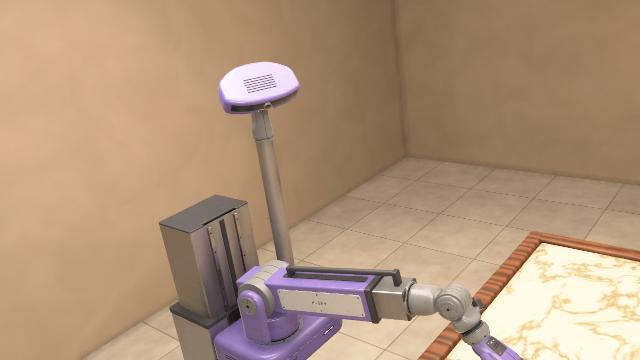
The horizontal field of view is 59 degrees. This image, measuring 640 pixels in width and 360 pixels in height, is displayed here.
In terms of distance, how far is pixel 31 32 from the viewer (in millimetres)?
2659

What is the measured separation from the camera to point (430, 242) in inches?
148.35

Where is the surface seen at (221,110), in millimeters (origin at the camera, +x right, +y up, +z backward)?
(-631, 446, -3597)

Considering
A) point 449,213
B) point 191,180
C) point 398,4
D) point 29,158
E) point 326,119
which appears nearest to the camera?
point 29,158

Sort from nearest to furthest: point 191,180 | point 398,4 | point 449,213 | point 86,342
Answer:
1. point 86,342
2. point 191,180
3. point 449,213
4. point 398,4

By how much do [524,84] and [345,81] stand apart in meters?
1.41

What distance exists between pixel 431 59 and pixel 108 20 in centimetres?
283.8

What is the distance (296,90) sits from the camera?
1540 millimetres

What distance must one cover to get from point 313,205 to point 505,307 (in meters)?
2.76

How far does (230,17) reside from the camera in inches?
139.91

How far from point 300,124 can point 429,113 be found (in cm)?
145.3

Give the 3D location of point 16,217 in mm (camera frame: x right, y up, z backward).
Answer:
(-1470, -182, -2717)

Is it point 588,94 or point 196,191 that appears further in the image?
point 588,94

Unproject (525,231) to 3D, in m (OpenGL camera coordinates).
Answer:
(1.367, -0.342, -3.731)

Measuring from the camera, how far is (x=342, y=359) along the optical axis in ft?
9.13

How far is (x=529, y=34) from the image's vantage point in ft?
13.98

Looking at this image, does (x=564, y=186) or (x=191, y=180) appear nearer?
(x=191, y=180)

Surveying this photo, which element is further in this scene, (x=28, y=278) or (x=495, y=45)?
(x=495, y=45)

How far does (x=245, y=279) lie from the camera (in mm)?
1557

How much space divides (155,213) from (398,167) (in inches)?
99.70

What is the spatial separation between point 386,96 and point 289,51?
1.31m

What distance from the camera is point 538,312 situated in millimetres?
1701

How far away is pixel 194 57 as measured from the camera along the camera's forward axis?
338.5 cm
